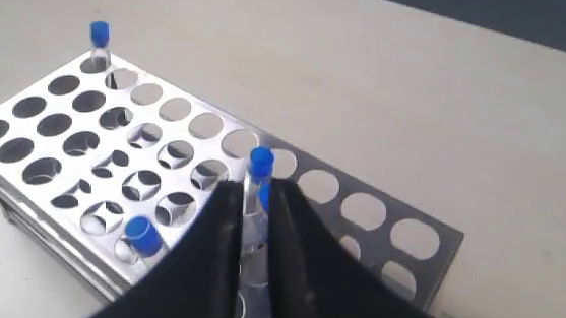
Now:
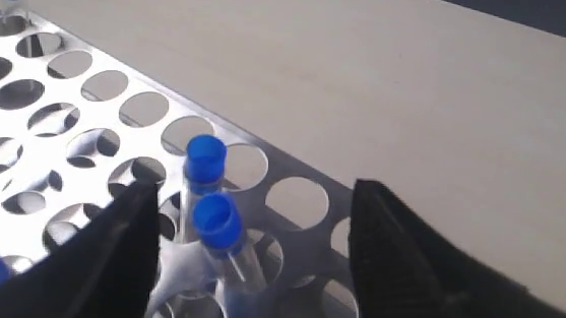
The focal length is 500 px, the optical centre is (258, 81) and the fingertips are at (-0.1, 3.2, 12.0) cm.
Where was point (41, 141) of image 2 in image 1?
[139, 152]
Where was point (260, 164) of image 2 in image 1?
[291, 161]
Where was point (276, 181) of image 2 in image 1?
[303, 172]
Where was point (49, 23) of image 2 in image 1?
[123, 61]
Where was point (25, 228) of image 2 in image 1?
[144, 210]
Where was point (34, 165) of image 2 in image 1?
[139, 168]
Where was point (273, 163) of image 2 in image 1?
[301, 161]
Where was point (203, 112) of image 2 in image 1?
[248, 126]
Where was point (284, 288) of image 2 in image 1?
[306, 231]
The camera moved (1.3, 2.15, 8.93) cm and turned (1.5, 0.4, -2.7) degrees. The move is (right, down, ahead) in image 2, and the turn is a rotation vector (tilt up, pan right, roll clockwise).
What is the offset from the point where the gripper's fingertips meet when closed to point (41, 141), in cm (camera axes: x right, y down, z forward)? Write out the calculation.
Same point in image 1: (139, 152)
Lens distortion: small
Without the rotation = (139, 152) rotated by (-1.5, -0.4, 2.7) degrees = (131, 160)
Shift in x = 131 − 41 = 90 px
Pixels from centre = 131 − 258 = -127 px
Depth = (focal length × move right − pixels from centre × move ahead) ÷ shift = (500 × 1.3 − (-127) × 8.93) ÷ 90 = (650 − (-1134.11)) ÷ 90 = 1784.11 ÷ 90 = 19.8 cm
Right of the camera = (x − centre x) × depth ÷ focal length = (41 − 258) × 19.8 ÷ 500 = -8.6 cm
Down from the camera = (y − centre y) × depth ÷ focal length = (141 − 81) × 19.8 ÷ 500 = 2.4 cm
From the fingertips = (right, down, depth) − fingertips = (-8.6, 2.4, 19.8) − (-0.1, 3.2, 12.0) = (-8.5, -0.8, 7.8) cm
Would closing now pinch that exact spot? no
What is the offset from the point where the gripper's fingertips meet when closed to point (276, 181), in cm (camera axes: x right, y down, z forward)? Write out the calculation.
Same point in image 1: (303, 172)
Lens distortion: small
Without the rotation = (303, 172) rotated by (-1.5, -0.4, 2.7) degrees = (295, 187)
Shift in x = 295 − 276 = 19 px
Pixels from centre = 295 − 258 = 37 px
Depth = (focal length × move right − pixels from centre × move ahead) ÷ shift = (500 × 1.3 − 37 × 8.93) ÷ 19 = (650 − 330.41) ÷ 19 = 319.59 ÷ 19 = 16.8 cm
Right of the camera = (x − centre x) × depth ÷ focal length = (276 − 258) × 16.8 ÷ 500 = 0.6 cm
Down from the camera = (y − centre y) × depth ÷ focal length = (181 − 81) × 16.8 ÷ 500 = 3.4 cm
From the fingertips = (right, down, depth) − fingertips = (0.6, 3.4, 16.8) − (-0.1, 3.2, 12.0) = (0.7, 0.2, 4.8) cm
Would closing now pinch that exact spot? no
